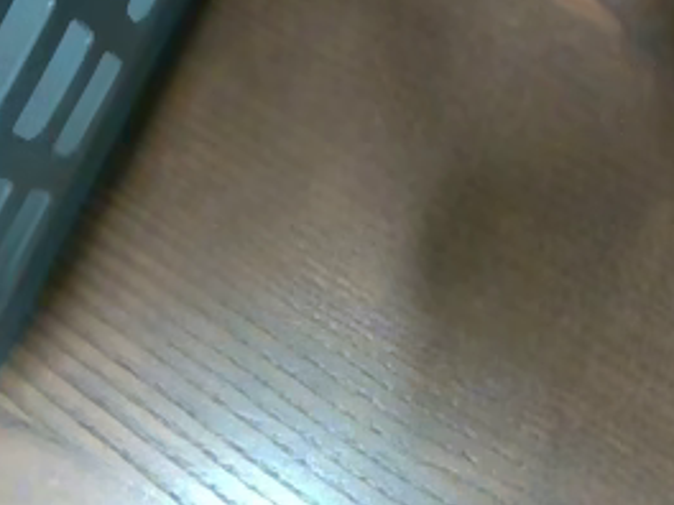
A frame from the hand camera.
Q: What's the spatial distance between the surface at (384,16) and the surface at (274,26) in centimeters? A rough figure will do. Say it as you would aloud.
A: Three centimetres
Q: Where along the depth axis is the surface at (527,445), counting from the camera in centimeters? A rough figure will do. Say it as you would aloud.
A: Twenty-three centimetres
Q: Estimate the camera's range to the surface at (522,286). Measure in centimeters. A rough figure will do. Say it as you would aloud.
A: Twenty-three centimetres
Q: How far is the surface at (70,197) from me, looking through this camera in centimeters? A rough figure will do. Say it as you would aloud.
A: Twenty-two centimetres
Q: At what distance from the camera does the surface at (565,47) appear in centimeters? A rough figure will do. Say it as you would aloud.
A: Twenty-four centimetres
